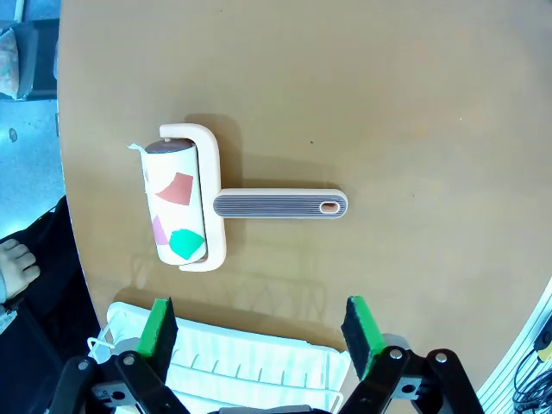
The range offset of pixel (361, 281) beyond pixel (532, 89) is 0.118 metres.
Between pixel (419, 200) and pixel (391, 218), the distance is 0.032 metres.
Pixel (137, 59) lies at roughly 0.242 metres from the camera.
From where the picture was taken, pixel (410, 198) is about 0.269 metres away.
